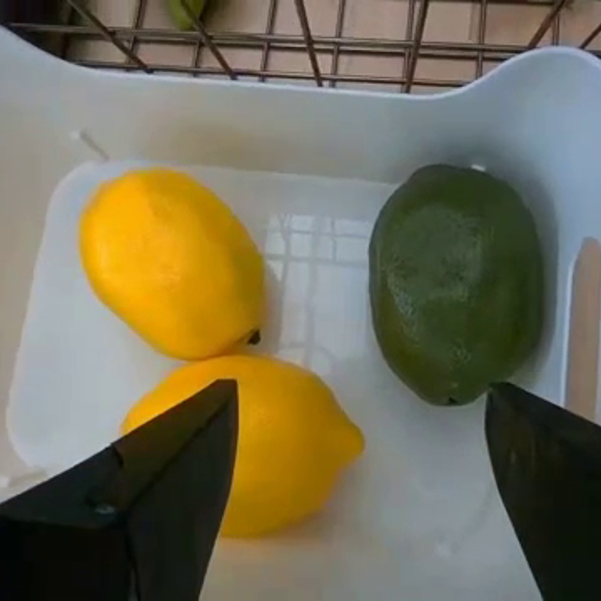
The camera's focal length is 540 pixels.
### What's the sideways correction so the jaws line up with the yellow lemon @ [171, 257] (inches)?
left 2.1in

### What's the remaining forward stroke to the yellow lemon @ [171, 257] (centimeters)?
5.6cm

